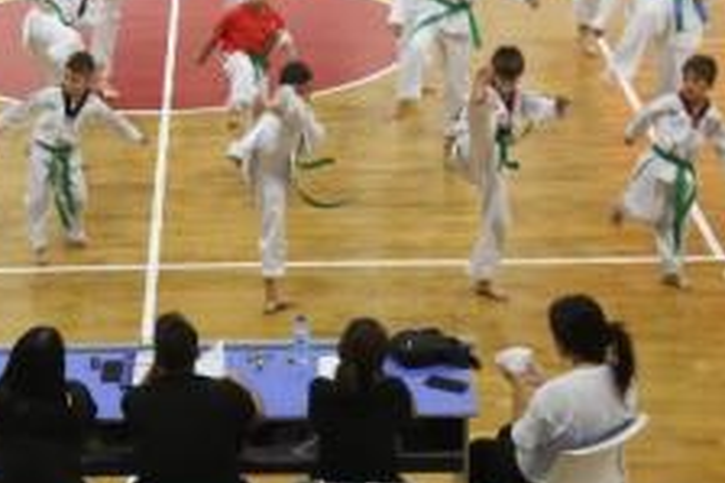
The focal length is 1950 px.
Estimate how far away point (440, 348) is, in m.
8.14
